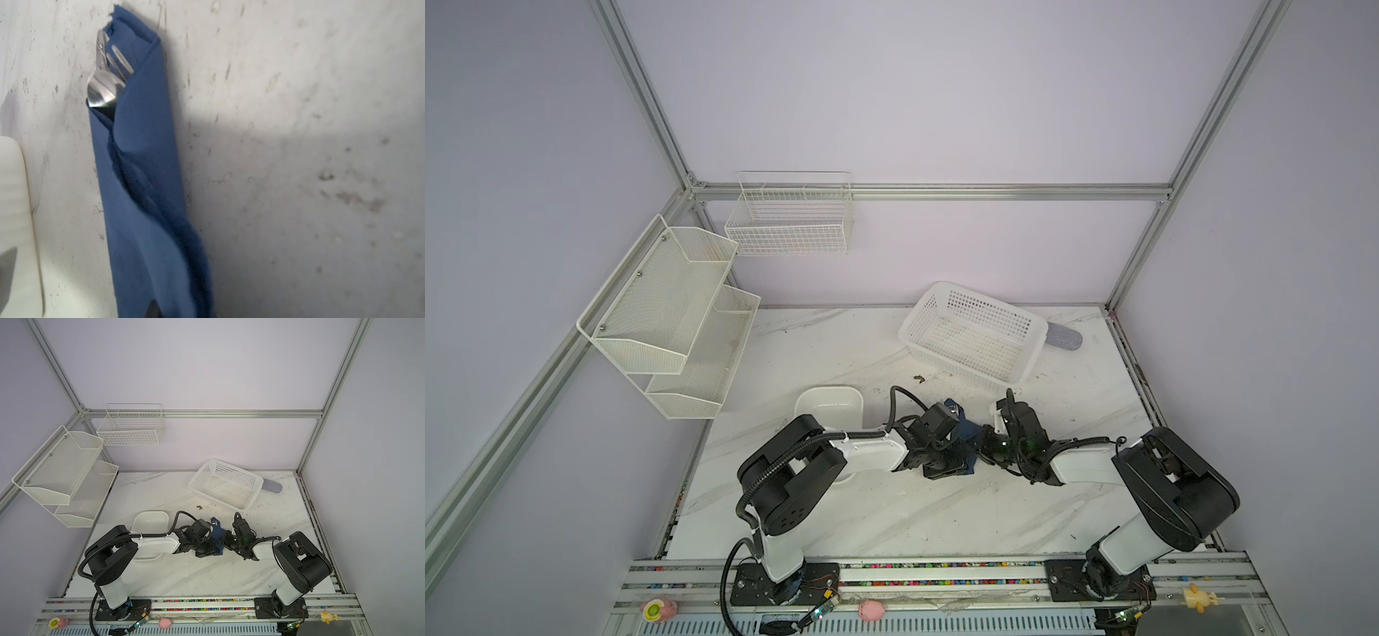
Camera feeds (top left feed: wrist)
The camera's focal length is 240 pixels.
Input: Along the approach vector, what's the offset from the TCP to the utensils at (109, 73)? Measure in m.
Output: 0.05
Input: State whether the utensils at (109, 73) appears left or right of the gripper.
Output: left
